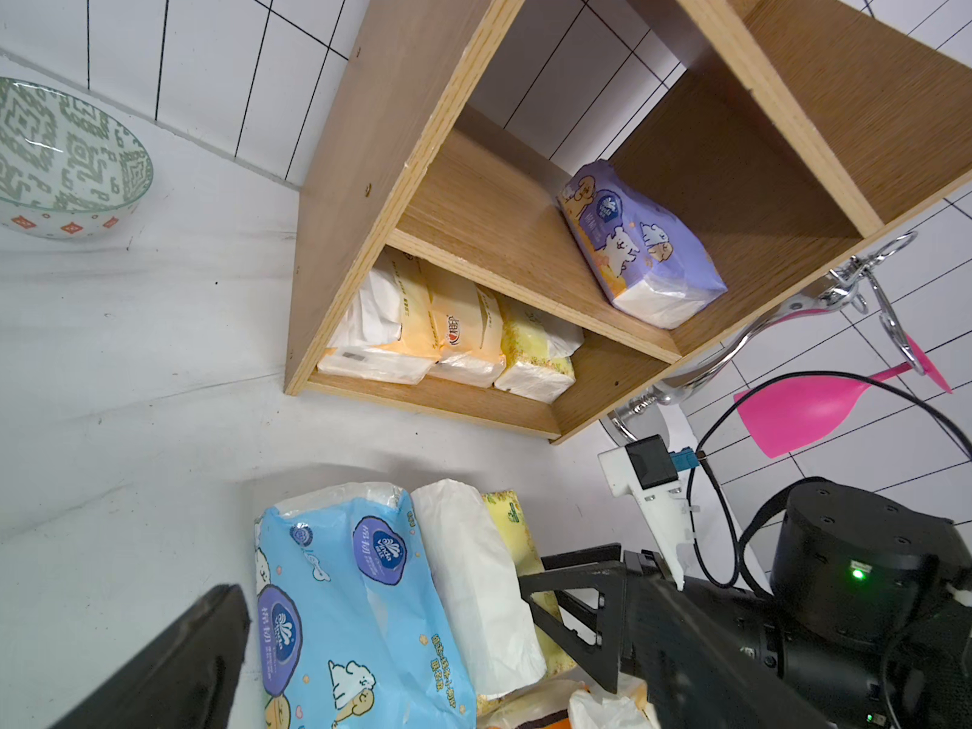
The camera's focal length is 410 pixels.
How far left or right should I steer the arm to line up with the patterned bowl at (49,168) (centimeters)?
Left 28.1 centimeters.

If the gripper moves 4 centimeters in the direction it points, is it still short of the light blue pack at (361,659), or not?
Yes.

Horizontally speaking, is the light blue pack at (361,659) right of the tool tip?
No.

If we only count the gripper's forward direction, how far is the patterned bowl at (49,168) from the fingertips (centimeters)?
27.1 centimeters.

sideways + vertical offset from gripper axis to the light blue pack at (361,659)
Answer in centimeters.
Left 3.3 centimeters and down 12.8 centimeters.

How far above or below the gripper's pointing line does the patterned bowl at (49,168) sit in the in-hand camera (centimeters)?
Up 7.4 centimeters.

